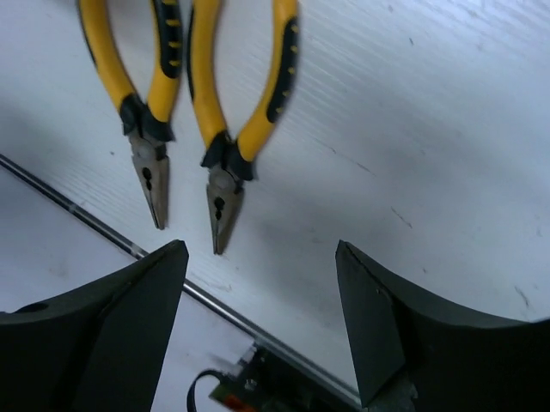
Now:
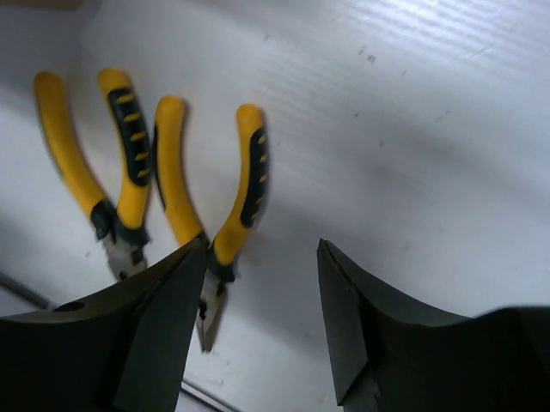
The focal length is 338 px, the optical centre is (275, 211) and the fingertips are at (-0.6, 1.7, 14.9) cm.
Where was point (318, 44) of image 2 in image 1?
out of view
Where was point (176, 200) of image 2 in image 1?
[205, 90]
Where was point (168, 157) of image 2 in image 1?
[202, 43]
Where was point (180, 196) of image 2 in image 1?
[208, 87]
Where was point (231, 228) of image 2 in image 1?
[256, 123]
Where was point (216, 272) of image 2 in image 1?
[236, 169]
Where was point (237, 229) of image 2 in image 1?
[262, 124]
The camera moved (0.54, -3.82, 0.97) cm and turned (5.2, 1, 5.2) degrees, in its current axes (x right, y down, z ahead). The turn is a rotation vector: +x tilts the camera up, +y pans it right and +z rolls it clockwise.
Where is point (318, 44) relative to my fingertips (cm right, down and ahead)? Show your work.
Match in image 1: out of view, so can't triangulate
Depth ~ 13.7 cm
Right of the camera = (x - centre x) * depth / focal length = (318 - 275) * 13.7 / 338 = 1.7 cm
Down from the camera = (y - centre y) * depth / focal length = (44 - 211) * 13.7 / 338 = -6.8 cm
From the fingertips = (right, down, depth) - fingertips = (1.7, -6.8, 13.7) - (-0.6, 1.7, 14.9) = (2.3, -8.5, -1.2) cm
Between the fingers? no
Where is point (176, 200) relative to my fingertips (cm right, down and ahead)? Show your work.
Match in image 1: (205, 90)
Lens distortion: small
Corrected for the turn = (205, 90) rotated by (-5.2, -1, -5.2) degrees = (192, 130)
Parallax in y = 130 - 200 = -70 px
Pixels from centre = 130 - 211 = -81 px
Depth = (focal length * move down - pixels from centre * move ahead) / parallax = (338 * (-3.82) - (-81) * 0.97) / (-70) = (-1291.16 - (-78.57)) / (-70) = -1212.59 / (-70) = 17.3 cm
Right of the camera = (x - centre x) * depth / focal length = (176 - 275) * 17.3 / 338 = -5.1 cm
Down from the camera = (y - centre y) * depth / focal length = (200 - 211) * 17.3 / 338 = -0.6 cm
From the fingertips = (right, down, depth) - fingertips = (-5.1, -0.6, 17.3) - (-0.6, 1.7, 14.9) = (-4.5, -2.3, 2.4) cm
Between the fingers? no
